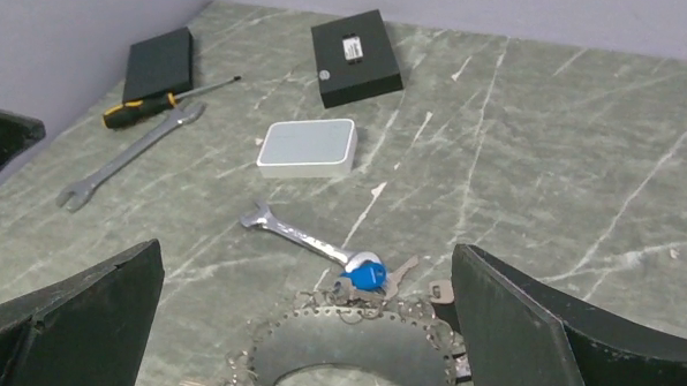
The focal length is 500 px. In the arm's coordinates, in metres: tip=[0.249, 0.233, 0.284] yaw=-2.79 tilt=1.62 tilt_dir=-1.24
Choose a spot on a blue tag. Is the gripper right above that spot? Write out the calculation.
Blue tag: at (367, 278)
Where the gripper would land: below the image
Offset right in the image ~ -0.027 m
Offset up in the image ~ 0.160 m
Image right, in the arm's axes = (cos(yaw), sin(yaw)) = (cos(-2.79), sin(-2.79)) = (-0.939, -0.344)
Image up, in the arm's axes = (-sin(yaw), cos(yaw)) = (0.344, -0.939)
Move = offset right * image right + offset up * image up = -0.027 * (-0.939, -0.344) + 0.160 * (0.344, -0.939) = (0.080, -0.141) m
Target = tip + move = (0.249, 0.233) + (0.080, -0.141) = (0.329, 0.092) m
Distance to move = sqrt(0.080**2 + (-0.141)**2) = 0.162 m
Lined up (within 0.02 m)? 0.162 >= 0.02, so no
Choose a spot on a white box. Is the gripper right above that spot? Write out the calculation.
White box: at (309, 148)
Where the gripper would land: below the image
Offset right in the image ~ -0.079 m
Offset up in the image ~ 0.328 m
Image right, in the arm's axes = (cos(yaw), sin(yaw)) = (cos(-2.79), sin(-2.79)) = (-0.939, -0.344)
Image up, in the arm's axes = (-sin(yaw), cos(yaw)) = (0.344, -0.939)
Move = offset right * image right + offset up * image up = -0.079 * (-0.939, -0.344) + 0.328 * (0.344, -0.939) = (0.187, -0.281) m
Target = tip + move = (0.249, 0.233) + (0.187, -0.281) = (0.436, -0.048) m
Distance to move = sqrt(0.187**2 + (-0.281)**2) = 0.338 m
Lined up (within 0.02 m)? 0.338 >= 0.02, so no
